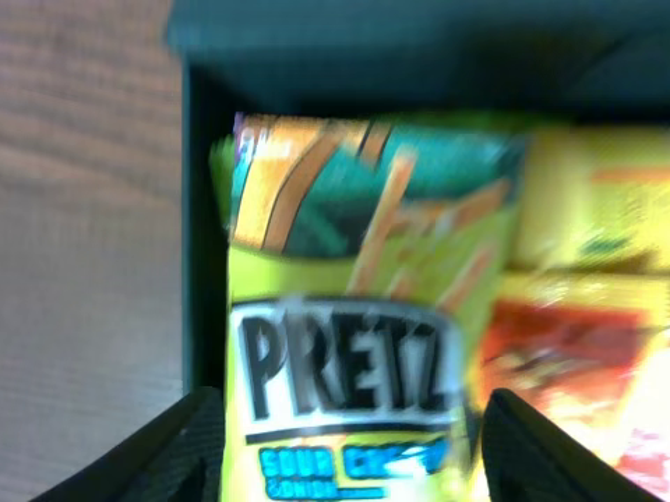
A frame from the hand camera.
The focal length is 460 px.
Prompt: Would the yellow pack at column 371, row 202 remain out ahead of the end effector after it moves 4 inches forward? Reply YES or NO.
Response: NO.

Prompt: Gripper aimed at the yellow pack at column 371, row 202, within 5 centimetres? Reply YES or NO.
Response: YES.

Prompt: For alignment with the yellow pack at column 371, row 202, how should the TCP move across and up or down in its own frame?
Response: Right 0.3 inches; up 1.2 inches.

